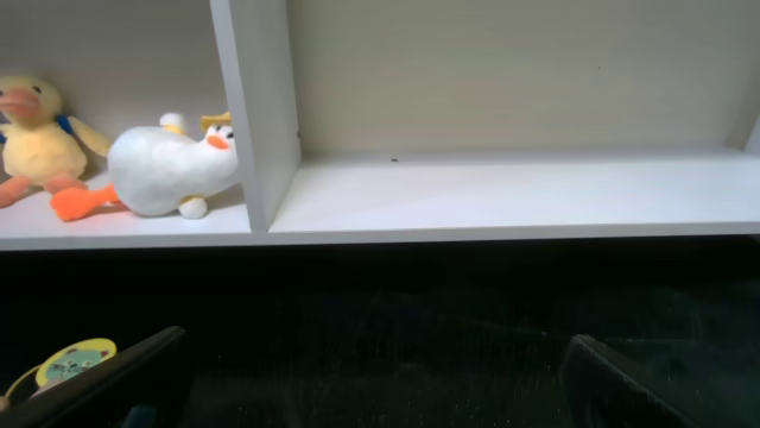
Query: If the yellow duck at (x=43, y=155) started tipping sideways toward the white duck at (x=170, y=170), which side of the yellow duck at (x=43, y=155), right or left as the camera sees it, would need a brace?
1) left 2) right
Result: 2
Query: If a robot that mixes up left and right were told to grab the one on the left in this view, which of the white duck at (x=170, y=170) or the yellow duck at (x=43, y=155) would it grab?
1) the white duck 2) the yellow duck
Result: 1
